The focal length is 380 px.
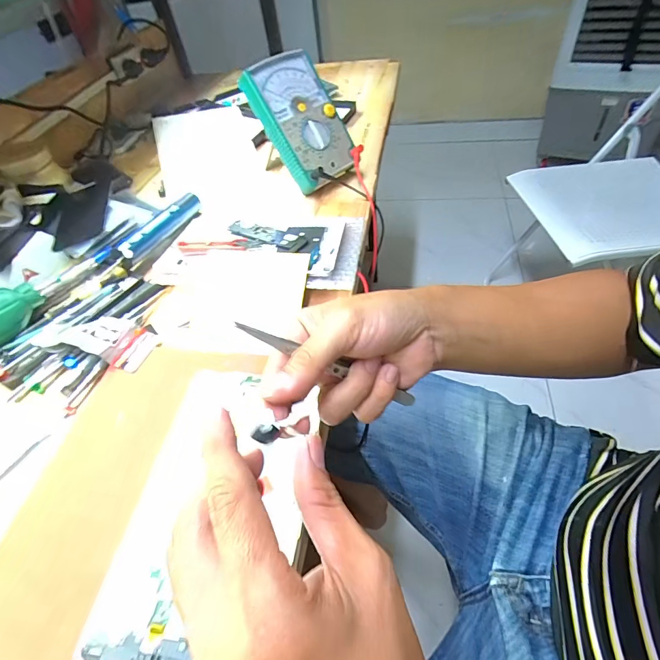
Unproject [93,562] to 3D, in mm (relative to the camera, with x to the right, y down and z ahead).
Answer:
(-161, 158, 262)

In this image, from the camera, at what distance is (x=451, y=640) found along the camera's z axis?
0.363 meters

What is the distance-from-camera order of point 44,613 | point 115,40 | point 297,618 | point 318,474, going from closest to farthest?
1. point 297,618
2. point 318,474
3. point 44,613
4. point 115,40

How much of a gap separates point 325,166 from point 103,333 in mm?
358

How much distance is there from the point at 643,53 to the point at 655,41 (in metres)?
0.039

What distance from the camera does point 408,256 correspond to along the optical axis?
1.758 metres

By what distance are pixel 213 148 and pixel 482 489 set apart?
2.220 ft

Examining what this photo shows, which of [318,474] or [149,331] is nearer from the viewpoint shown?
[318,474]

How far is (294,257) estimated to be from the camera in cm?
41.6

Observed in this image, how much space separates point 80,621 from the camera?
0.785ft

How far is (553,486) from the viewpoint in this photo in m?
0.382

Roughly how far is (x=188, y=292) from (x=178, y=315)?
0.030 meters

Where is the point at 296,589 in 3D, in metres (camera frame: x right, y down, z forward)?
(-0.011, 0.083, 0.123)

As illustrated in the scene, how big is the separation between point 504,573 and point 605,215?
101.5 cm

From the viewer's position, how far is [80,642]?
0.229 metres

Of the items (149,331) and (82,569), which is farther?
(149,331)

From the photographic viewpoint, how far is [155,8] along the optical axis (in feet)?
3.341

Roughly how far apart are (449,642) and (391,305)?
0.346 meters

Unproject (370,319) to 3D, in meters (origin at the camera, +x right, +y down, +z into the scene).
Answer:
(0.024, -0.006, 0.222)

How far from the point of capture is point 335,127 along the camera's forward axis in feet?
1.770

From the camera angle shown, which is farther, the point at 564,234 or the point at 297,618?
the point at 564,234

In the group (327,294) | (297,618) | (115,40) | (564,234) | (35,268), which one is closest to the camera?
(297,618)

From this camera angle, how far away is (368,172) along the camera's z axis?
1.960ft
